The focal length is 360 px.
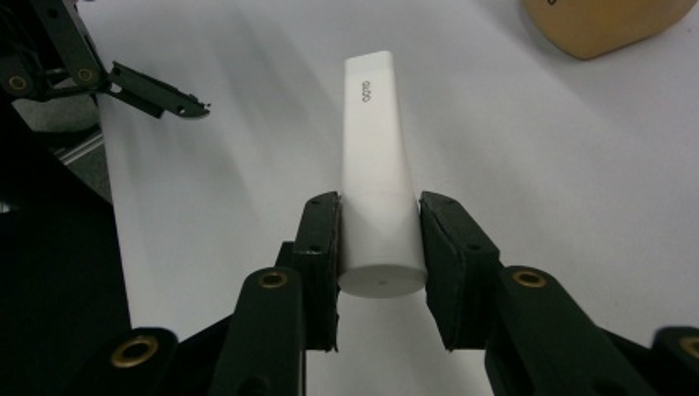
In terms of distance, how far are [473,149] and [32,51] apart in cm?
19.9

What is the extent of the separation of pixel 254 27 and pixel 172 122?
3.74 inches

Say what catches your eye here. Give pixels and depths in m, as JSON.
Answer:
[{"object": "white tube", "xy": [375, 165], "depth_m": 0.089}]

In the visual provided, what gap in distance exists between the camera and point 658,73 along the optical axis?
6.96 inches

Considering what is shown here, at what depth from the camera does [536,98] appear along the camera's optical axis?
0.615 ft

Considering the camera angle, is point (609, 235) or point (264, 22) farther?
point (264, 22)

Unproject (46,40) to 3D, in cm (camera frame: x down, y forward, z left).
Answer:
(-6.4, 14.4, 12.2)

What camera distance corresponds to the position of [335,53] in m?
0.24

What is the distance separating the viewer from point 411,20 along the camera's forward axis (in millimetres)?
232

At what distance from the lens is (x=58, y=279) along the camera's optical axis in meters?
0.21

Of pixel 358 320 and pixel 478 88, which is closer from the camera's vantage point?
pixel 358 320

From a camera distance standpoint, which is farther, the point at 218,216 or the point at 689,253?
the point at 218,216

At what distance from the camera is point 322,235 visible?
74mm

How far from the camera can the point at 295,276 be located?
0.07 metres

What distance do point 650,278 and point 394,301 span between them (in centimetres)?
10.3

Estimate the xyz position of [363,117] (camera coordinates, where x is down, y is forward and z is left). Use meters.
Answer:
(-0.022, 0.101, -0.004)

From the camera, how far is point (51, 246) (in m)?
0.23

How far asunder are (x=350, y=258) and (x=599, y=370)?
0.05m
